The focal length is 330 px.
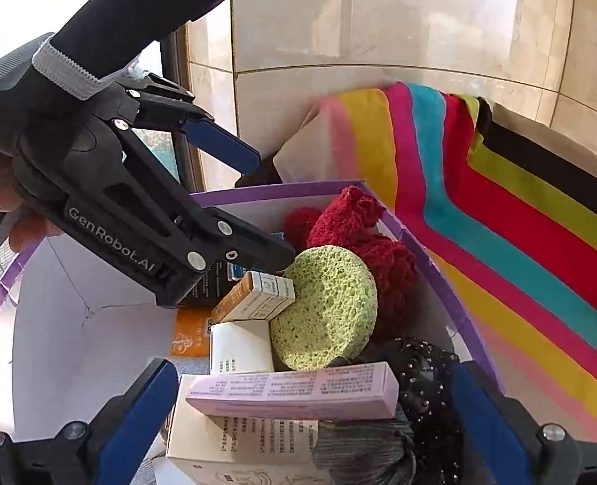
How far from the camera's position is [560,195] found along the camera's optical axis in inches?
13.69

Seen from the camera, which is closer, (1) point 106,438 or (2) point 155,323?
(1) point 106,438

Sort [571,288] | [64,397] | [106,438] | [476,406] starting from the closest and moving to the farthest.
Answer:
[106,438] < [476,406] < [64,397] < [571,288]

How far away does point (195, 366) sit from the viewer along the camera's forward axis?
25.3cm

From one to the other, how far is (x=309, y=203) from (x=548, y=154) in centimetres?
35.4

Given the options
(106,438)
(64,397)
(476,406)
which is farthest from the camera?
(64,397)

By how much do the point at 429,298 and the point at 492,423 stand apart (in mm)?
165

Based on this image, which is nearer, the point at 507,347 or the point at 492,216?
the point at 507,347

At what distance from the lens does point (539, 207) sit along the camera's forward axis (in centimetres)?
37.7

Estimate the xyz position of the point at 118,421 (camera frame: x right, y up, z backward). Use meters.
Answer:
(-0.047, -0.044, -0.065)

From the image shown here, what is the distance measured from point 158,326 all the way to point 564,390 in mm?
407

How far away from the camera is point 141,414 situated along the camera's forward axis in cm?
7.5

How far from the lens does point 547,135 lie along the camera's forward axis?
35.3 centimetres

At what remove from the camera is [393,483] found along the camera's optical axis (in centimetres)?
11.8

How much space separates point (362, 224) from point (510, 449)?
21.4cm

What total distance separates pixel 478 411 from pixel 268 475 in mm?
132

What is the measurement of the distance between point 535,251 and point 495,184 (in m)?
0.116

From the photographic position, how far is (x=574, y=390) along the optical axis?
0.690 ft

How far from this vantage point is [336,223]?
0.256 meters

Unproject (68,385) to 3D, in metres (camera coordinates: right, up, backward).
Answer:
(-0.219, -0.125, -0.229)

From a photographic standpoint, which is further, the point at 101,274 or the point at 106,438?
the point at 101,274

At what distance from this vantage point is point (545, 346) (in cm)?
26.2

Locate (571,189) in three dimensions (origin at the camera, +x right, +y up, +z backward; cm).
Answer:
(37.5, 8.9, -33.4)
